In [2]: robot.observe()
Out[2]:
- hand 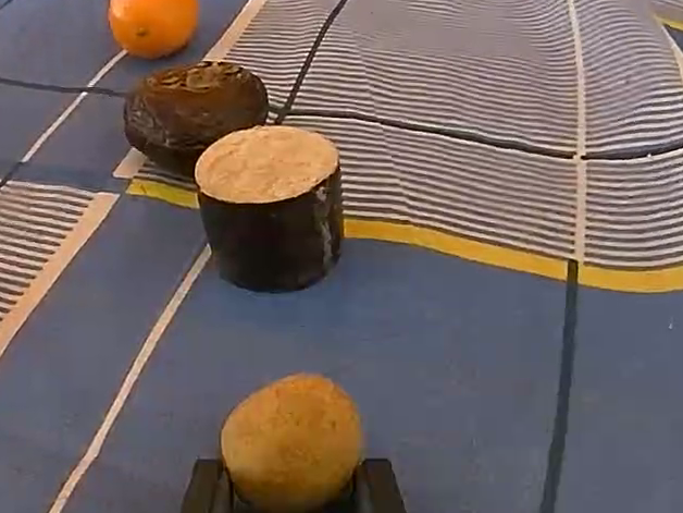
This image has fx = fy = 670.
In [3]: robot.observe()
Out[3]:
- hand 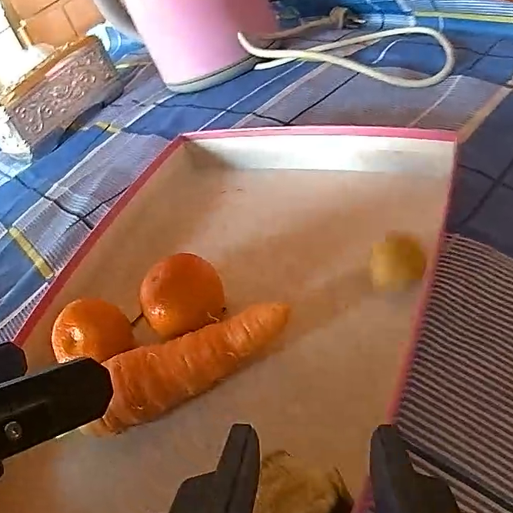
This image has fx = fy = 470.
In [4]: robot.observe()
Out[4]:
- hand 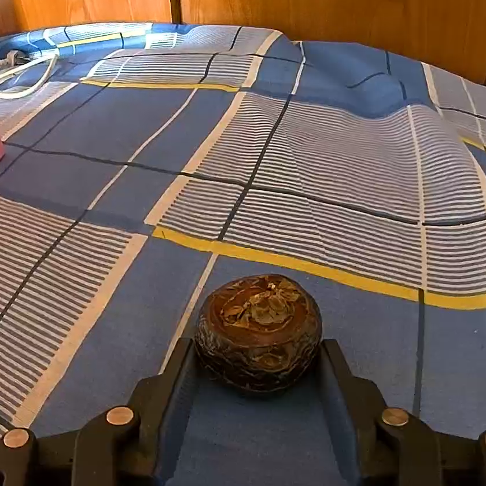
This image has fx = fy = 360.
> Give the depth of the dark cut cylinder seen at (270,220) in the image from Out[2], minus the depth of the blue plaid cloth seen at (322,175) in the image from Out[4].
-4.9 cm
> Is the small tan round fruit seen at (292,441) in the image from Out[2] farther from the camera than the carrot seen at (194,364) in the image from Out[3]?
no
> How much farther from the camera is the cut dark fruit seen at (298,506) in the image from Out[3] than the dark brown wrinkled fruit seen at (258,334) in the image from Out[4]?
2.7 cm
